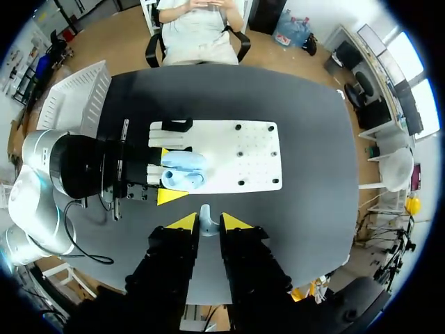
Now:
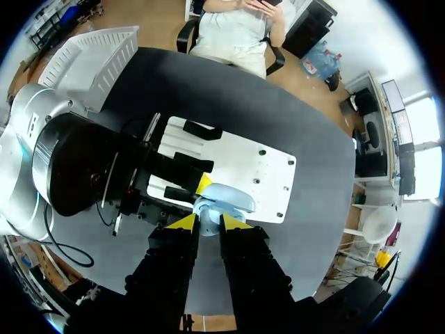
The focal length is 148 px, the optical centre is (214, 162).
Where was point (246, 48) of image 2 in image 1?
[210, 43]
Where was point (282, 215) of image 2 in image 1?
[278, 180]
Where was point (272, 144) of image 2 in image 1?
[247, 117]
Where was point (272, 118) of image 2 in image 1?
[241, 95]
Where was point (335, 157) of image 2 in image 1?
[322, 112]
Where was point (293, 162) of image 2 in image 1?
[273, 127]
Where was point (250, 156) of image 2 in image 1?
[228, 133]
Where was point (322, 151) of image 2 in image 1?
[305, 110]
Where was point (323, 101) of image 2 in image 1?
[306, 67]
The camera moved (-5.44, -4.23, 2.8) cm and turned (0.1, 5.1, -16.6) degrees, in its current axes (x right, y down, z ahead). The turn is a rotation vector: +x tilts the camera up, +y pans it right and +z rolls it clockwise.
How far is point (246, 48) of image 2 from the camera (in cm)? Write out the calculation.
Match in image 1: (210, 43)
Lens distortion: too large to triangulate
Estimated depth ≈ 59.1 cm
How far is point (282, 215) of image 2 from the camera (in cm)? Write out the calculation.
Match in image 1: (278, 180)
Lens distortion: too large to triangulate
Estimated depth ≈ 28.7 cm
